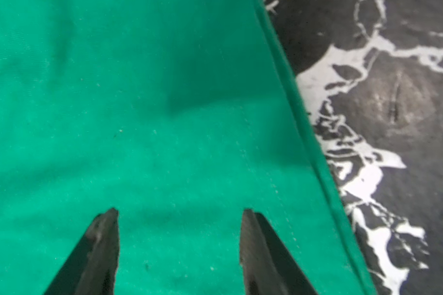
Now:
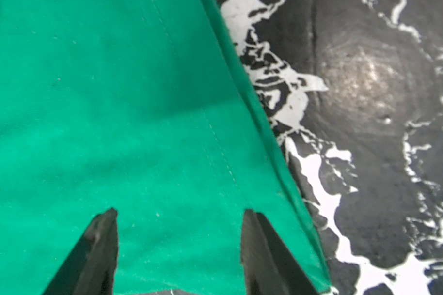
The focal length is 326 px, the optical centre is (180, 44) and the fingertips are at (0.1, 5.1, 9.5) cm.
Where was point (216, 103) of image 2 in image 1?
[283, 169]
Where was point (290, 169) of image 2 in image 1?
[356, 239]
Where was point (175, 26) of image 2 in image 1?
[246, 92]
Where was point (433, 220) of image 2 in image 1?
out of view
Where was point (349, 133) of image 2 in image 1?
[424, 212]
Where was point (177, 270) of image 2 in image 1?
out of view
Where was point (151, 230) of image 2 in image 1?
[204, 283]
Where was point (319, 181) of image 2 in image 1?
[386, 253]
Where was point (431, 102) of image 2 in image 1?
out of view
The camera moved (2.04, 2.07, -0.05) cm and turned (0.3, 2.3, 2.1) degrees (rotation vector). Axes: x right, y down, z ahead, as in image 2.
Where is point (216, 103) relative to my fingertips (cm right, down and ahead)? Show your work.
Same point in image 1: (283, 169)
Lens distortion: small
Corrected for the turn = (283, 169) rotated by (-0.3, -2.3, -2.1) degrees = (273, 166)
Shift in y = 166 - 103 = 63 px
Pixels from centre = 166 - 44 = 122 px
Depth = (focal length * move down - pixels from centre * move ahead) / shift = (326 * 2.07 - 122 * (-0.05)) / 63 = (674.82 - (-6.1)) / 63 = 680.92 / 63 = 10.8 cm
Right of the camera ~ 1.2 cm
Down from the camera ~ 1.8 cm
Offset = (right, down, depth) - fingertips = (1.2, 1.8, 10.8) - (0.1, 5.1, 9.5) = (1.1, -3.3, 1.3) cm
Between the fingers? no
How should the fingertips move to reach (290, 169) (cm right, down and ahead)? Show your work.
Same point in image 1: (356, 239)
Lens distortion: small
Corrected for the turn = (356, 239) rotated by (-0.3, -2.3, -2.1) degrees = (347, 231)
Shift in y = 231 - 169 = 62 px
Pixels from centre = 231 - 44 = 187 px
Depth = (focal length * move down - pixels from centre * move ahead) / shift = (326 * 2.07 - 187 * (-0.05)) / 62 = (674.82 - (-9.35)) / 62 = 684.17 / 62 = 11.0 cm
Right of the camera ~ 3.7 cm
Down from the camera ~ 3.9 cm
Offset = (right, down, depth) - fingertips = (3.7, 3.9, 11.0) - (0.1, 5.1, 9.5) = (3.6, -1.2, 1.5) cm
Between the fingers? no
